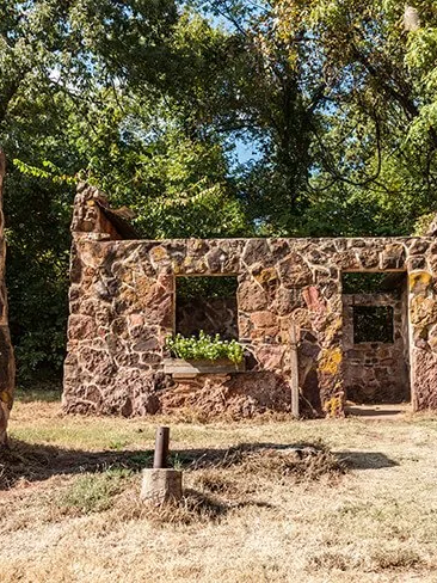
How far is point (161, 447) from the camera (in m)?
4.656
